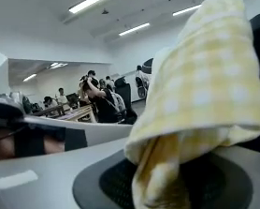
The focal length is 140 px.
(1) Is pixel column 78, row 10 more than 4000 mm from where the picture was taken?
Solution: No
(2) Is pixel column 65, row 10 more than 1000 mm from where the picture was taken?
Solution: Yes
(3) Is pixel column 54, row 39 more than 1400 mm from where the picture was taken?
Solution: Yes
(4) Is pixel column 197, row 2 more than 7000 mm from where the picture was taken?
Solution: No
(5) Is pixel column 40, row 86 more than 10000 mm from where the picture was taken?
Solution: No
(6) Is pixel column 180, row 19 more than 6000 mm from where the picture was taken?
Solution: No
